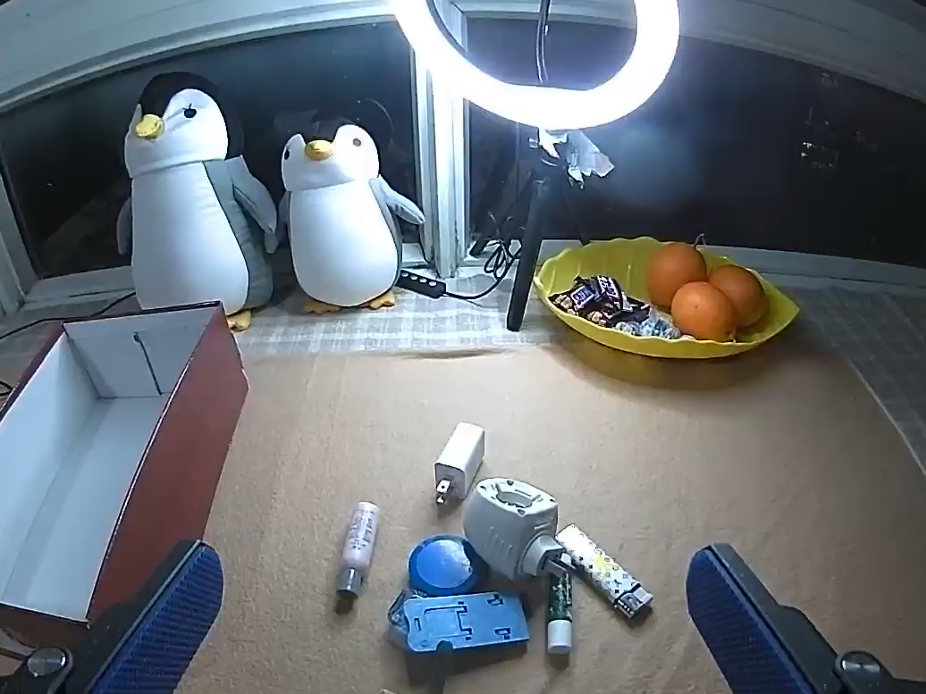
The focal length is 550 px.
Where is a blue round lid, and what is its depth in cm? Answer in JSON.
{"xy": [443, 564], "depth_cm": 35.9}
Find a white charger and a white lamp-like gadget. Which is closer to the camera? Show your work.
White charger: at (459, 458), depth: about 40.7 cm
White lamp-like gadget: at (511, 526), depth: about 33.9 cm
Comparison: 33.9 < 40.7
Answer: white lamp-like gadget
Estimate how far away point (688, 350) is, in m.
0.50
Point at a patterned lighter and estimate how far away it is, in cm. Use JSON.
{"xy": [600, 567], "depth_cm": 35.8}
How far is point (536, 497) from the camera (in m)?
0.37
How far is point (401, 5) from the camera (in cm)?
42.3
